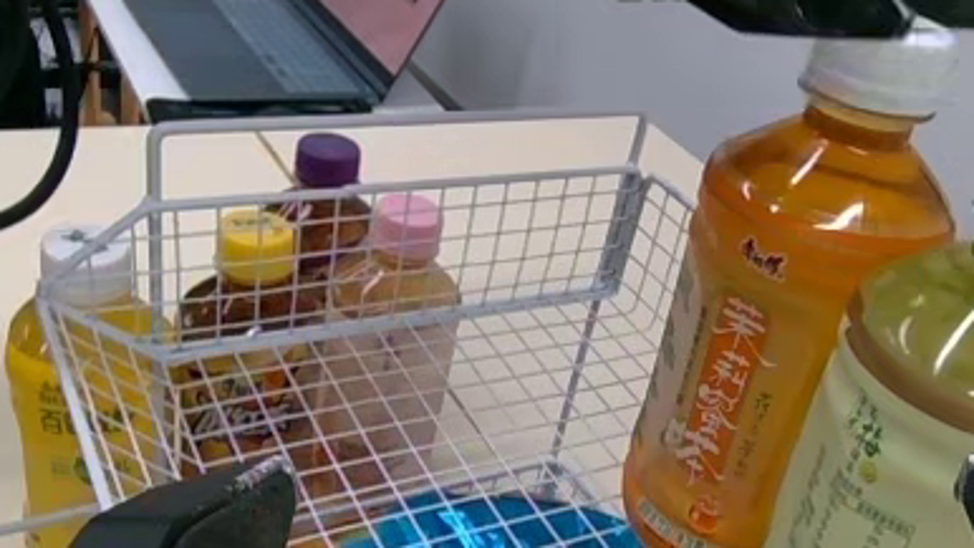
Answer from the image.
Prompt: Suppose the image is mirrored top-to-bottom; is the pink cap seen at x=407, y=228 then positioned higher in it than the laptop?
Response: yes

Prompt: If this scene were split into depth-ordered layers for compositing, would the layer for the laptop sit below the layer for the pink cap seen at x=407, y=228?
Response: yes

